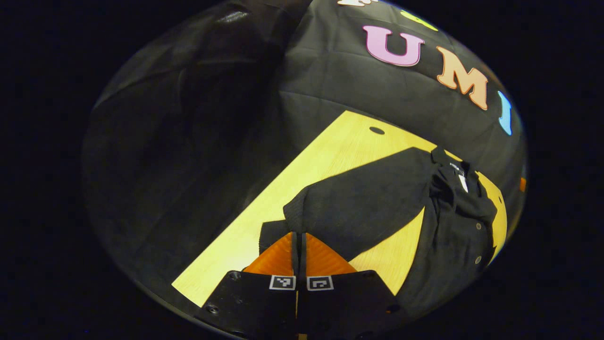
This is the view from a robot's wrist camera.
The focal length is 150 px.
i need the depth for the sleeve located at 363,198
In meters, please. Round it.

0.20 meters

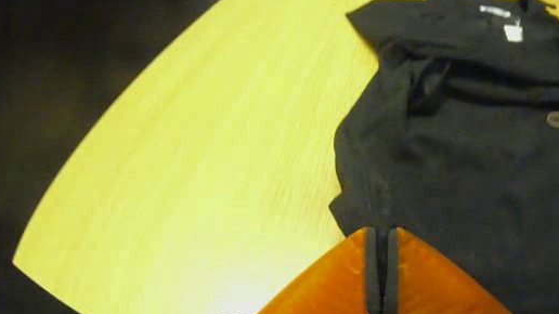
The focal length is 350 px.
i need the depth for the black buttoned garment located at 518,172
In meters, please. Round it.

0.22 meters

